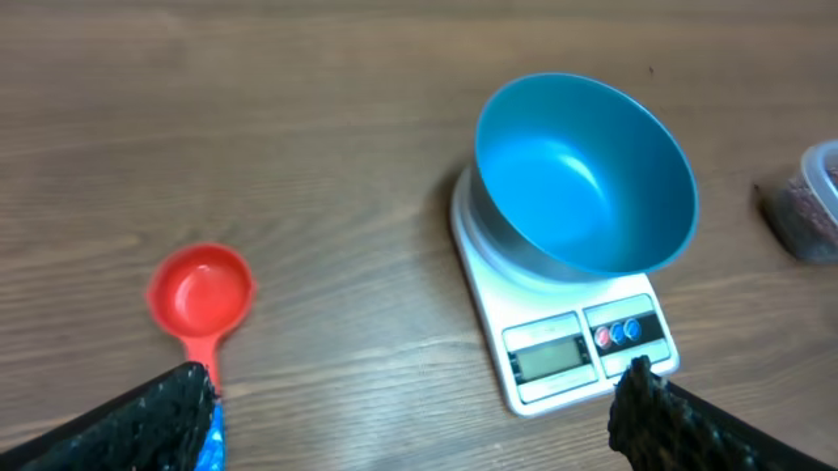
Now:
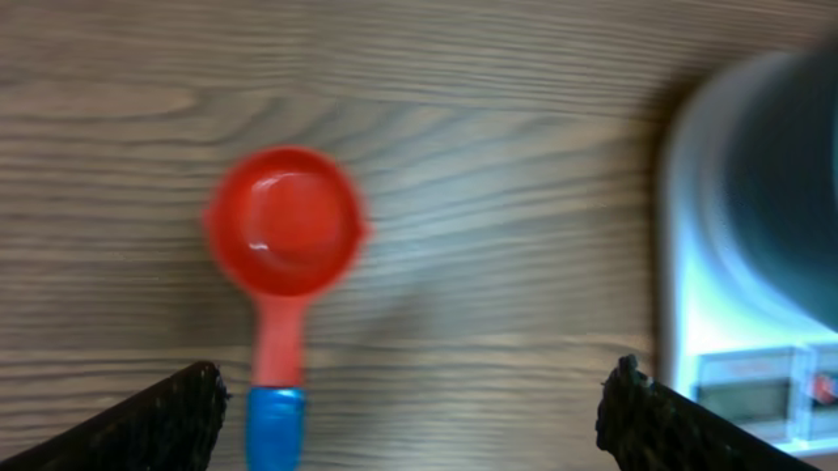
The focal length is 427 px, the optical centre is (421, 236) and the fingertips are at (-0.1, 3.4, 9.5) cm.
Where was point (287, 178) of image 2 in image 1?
[202, 268]
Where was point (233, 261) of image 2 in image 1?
[167, 321]
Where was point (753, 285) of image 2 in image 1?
[517, 272]
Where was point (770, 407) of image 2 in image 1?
[573, 357]
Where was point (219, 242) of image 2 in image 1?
[157, 311]
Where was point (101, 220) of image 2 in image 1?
[75, 323]
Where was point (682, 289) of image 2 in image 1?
[479, 289]
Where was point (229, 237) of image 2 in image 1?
[164, 307]
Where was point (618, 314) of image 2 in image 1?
[450, 320]
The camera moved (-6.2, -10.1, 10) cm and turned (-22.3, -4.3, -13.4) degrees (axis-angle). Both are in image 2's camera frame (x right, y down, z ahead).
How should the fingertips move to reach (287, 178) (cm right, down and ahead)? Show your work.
Match in image 1: (202, 268)
Lens distortion: small
Without the rotation = (202, 268) rotated by (22.3, 4.3, 13.4) degrees = (246, 49)
Shift in y = 49 - 178 = -129 px
Pixels from centre = 49 - 236 = -187 px
Depth = (focal length * move down - pixels from centre * move ahead) / shift = (427 * (-10.1) - (-187) * 10) / (-129) = (-4312.7 - (-1870)) / (-129) = -2442.7 / (-129) = 18.9 cm
Right of the camera = (x - centre x) * depth / focal length = (287 - 421) * 18.9 / 427 = -5.9 cm
Down from the camera = (y - centre y) * depth / focal length = (178 - 236) * 18.9 / 427 = -2.6 cm
Offset = (right, down, depth) - fingertips = (-5.9, -2.6, 18.9) - (-0.1, 3.4, 9.5) = (-5.8, -6.0, 9.4) cm
Would closing now pinch that exact spot? no
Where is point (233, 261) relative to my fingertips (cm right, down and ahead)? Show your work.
Match in image 1: (167, 321)
Lens distortion: small
Without the rotation = (167, 321) rotated by (22.3, 4.3, 13.4) degrees = (210, 97)
Shift in y = 97 - 261 = -164 px
Pixels from centre = 97 - 236 = -139 px
Depth = (focal length * move down - pixels from centre * move ahead) / shift = (427 * (-10.1) - (-139) * 10) / (-164) = (-4312.7 - (-1390)) / (-164) = -2922.7 / (-164) = 17.8 cm
Right of the camera = (x - centre x) * depth / focal length = (233 - 421) * 17.8 / 427 = -7.8 cm
Down from the camera = (y - centre y) * depth / focal length = (261 - 236) * 17.8 / 427 = 1.0 cm
Offset = (right, down, depth) - fingertips = (-7.8, 1.0, 17.8) - (-0.1, 3.4, 9.5) = (-7.7, -2.4, 8.3) cm
Would closing now pinch that exact spot? no
